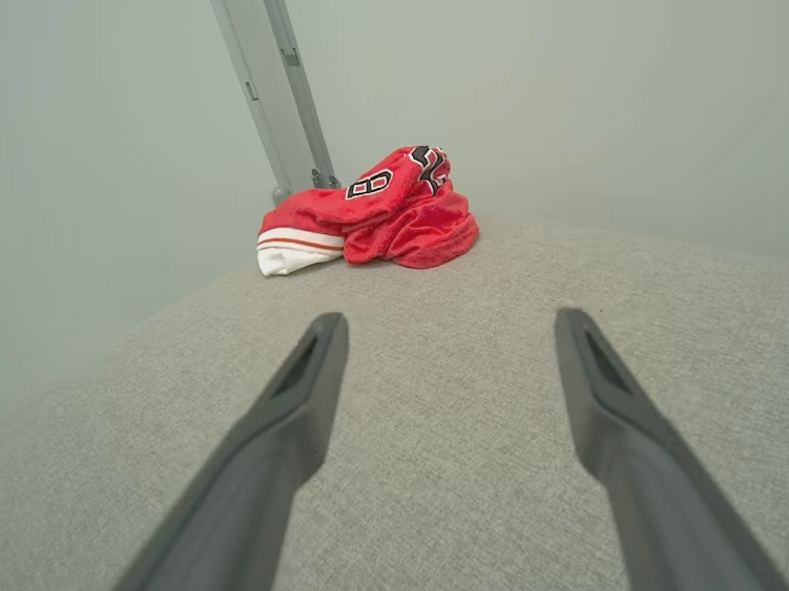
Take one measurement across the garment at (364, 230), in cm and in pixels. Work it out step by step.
Actual span ~ 18.7 cm
Edge pixels: (265, 274), (454, 191)
Span in the image = sqrt((454 - 265)**2 + (274 - 191)**2) = 206 px
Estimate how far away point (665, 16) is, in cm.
58.1
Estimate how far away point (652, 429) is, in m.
0.077
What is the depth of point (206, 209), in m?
1.004
